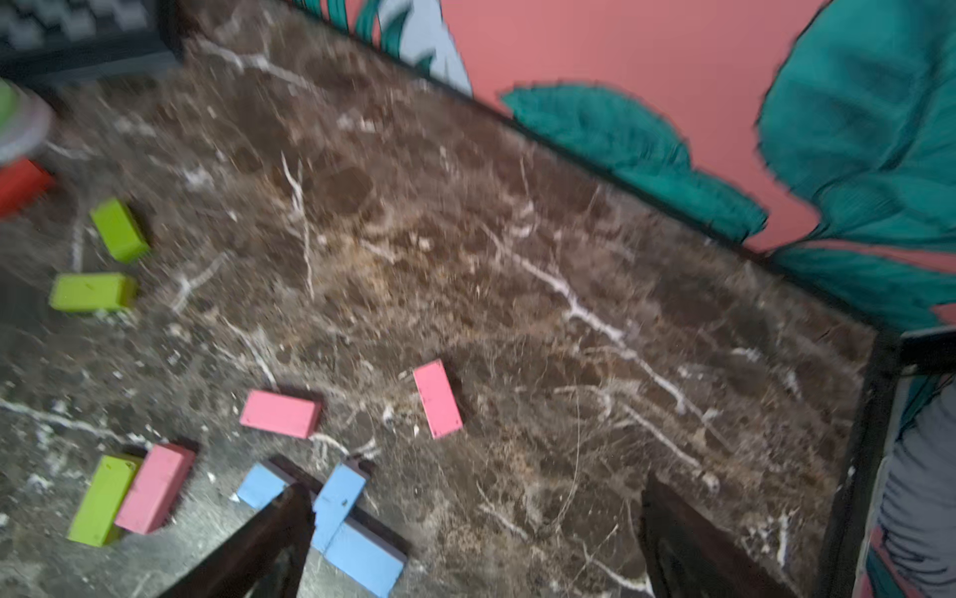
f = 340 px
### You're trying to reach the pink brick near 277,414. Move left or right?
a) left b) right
a

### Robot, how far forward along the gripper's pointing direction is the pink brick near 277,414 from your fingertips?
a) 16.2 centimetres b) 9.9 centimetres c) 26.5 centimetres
a

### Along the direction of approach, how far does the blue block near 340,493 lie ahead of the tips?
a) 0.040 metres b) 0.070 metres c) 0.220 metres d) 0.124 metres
d

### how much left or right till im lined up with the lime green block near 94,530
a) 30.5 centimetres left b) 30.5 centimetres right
a

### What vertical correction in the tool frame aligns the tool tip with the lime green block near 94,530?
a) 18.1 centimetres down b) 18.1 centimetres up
a

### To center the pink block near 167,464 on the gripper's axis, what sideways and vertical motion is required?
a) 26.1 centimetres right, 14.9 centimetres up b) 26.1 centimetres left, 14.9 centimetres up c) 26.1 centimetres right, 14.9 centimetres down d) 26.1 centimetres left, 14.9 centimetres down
d

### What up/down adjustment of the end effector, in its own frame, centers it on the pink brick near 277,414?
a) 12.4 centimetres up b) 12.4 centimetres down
b

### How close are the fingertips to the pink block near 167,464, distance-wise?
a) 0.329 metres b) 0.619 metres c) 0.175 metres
a

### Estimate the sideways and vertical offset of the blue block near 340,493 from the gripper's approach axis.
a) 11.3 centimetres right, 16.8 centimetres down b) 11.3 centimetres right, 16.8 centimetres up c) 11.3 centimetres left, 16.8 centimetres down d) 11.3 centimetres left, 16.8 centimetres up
c

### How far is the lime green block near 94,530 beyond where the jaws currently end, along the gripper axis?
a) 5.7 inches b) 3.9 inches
b

